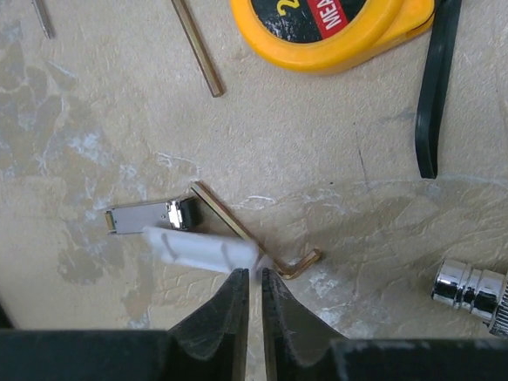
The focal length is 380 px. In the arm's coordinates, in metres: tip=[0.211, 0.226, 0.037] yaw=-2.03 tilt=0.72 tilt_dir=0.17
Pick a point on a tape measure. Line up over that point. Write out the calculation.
Tape measure: pixel (317, 37)
Where the gripper would land: (275, 264)
Offset right in the image ≈ 0.023 m
Offset up in the image ≈ 0.086 m
Image right, in the arm's axes = (cos(yaw), sin(yaw)) = (cos(-2.03), sin(-2.03)) = (-0.443, -0.896)
Image up, in the arm's axes = (-sin(yaw), cos(yaw)) = (0.896, -0.443)
Move = offset right × image right + offset up × image up = 0.023 × (-0.443, -0.896) + 0.086 × (0.896, -0.443) = (0.067, -0.059) m
Goal = tip + move = (0.211, 0.226) + (0.067, -0.059) = (0.278, 0.167) m
Length of the move = √(0.067² + (-0.059)²) = 0.089 m
Lined up before the move (within 0.02 m)? 0.089 ≥ 0.02, so no
